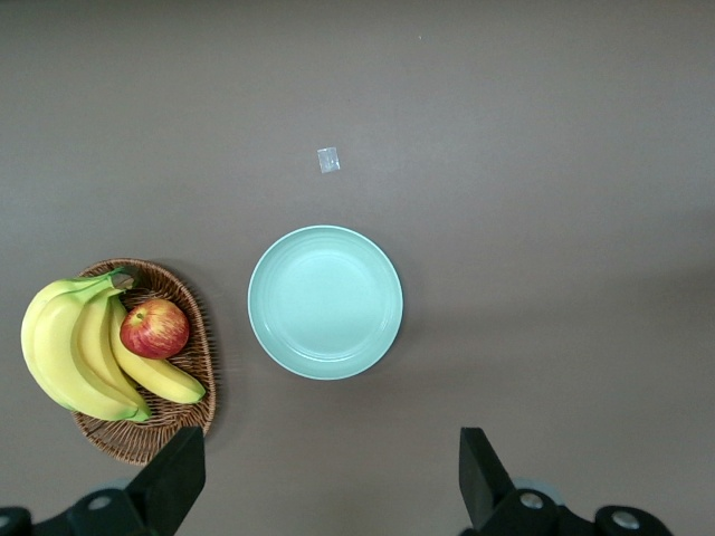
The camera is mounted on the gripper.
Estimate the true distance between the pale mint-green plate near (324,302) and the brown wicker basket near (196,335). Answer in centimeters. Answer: 17.5 centimeters.
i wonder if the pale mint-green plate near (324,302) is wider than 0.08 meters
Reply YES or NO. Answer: YES.
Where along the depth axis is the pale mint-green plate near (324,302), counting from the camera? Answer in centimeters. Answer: 56.5 centimeters.
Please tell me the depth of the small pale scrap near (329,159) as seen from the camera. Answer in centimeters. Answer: 55.2 centimeters.
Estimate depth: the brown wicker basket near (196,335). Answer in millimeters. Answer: 567 millimeters.
